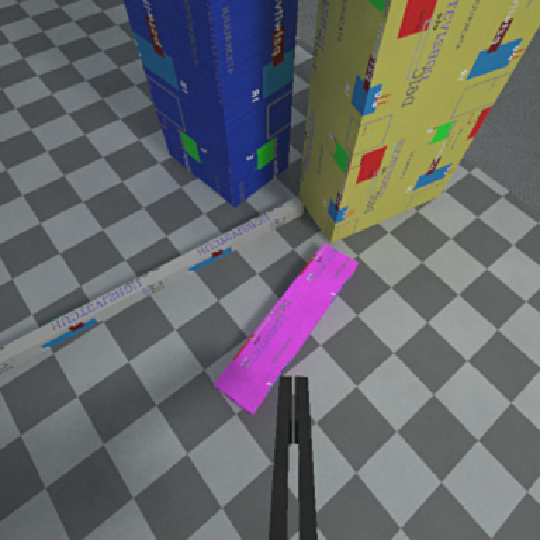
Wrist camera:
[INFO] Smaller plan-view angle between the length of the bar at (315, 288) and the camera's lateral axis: 54°
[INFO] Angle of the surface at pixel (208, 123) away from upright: 0°
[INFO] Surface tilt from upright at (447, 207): 90°
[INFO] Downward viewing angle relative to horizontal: 61°
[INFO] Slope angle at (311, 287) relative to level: 0°
